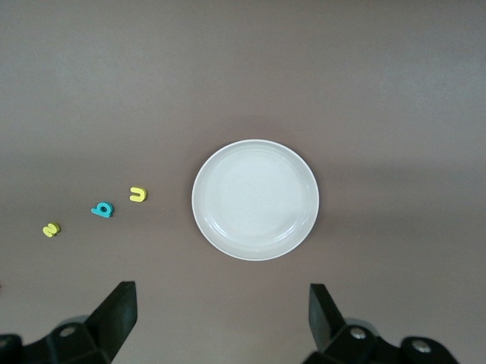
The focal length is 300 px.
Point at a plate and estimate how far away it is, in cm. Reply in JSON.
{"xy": [255, 191], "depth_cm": 47.6}
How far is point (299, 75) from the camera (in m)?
0.435
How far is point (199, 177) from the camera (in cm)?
45.4
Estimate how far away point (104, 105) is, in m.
0.456
